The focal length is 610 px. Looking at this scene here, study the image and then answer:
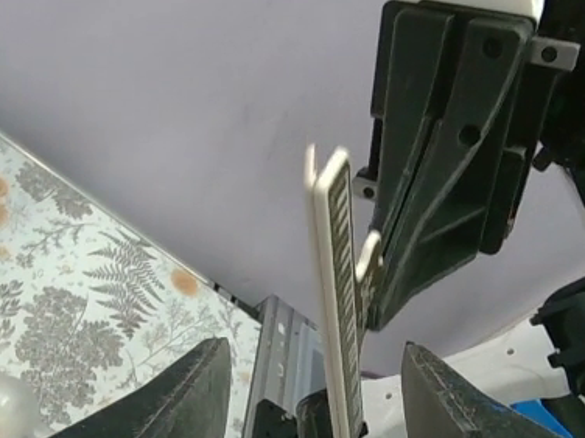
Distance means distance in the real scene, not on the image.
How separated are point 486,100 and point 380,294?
84mm

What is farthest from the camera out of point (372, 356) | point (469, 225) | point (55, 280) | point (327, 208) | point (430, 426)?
point (372, 356)

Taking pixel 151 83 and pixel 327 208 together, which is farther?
pixel 151 83

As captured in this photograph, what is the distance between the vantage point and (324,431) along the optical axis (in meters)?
0.56

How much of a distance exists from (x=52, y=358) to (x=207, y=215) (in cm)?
29.7

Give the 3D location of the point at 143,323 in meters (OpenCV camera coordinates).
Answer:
(-0.163, 0.116, 0.673)

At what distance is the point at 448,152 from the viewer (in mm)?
235

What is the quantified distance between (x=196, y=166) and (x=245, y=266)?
0.16 meters

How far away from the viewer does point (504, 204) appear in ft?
0.86

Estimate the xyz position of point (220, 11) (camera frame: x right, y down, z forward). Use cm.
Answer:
(-7.5, -21.7, 67.2)

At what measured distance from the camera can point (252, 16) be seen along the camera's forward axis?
2.203 ft

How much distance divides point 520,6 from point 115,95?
57.0cm

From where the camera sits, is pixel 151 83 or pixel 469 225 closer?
pixel 469 225

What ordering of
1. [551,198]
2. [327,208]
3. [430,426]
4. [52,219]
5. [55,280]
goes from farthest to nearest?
[551,198] → [52,219] → [55,280] → [327,208] → [430,426]

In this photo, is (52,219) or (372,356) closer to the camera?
(52,219)

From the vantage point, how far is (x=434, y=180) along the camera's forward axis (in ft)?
0.77

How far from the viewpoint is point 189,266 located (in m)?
0.80

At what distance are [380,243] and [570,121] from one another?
16.8cm

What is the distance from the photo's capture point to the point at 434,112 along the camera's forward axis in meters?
0.24

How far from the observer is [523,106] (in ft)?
0.84

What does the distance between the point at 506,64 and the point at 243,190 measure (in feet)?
1.87

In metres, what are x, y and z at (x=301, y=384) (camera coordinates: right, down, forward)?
(0.012, 0.221, 0.796)

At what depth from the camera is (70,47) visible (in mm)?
702
